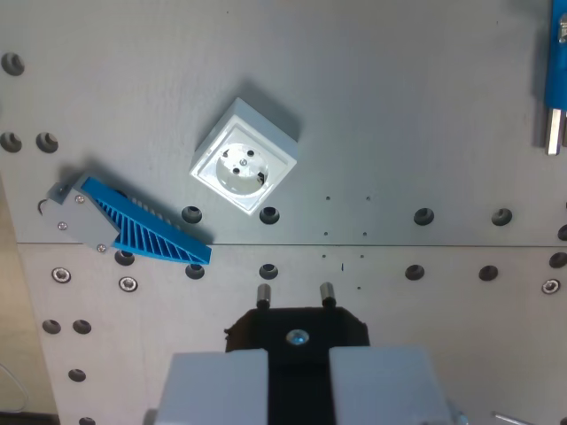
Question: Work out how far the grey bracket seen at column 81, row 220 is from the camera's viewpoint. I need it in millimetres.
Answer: 440 mm.

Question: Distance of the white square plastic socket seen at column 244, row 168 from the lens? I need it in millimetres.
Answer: 428 mm.

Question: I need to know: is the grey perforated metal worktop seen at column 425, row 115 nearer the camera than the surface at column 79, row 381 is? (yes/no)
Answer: Yes.

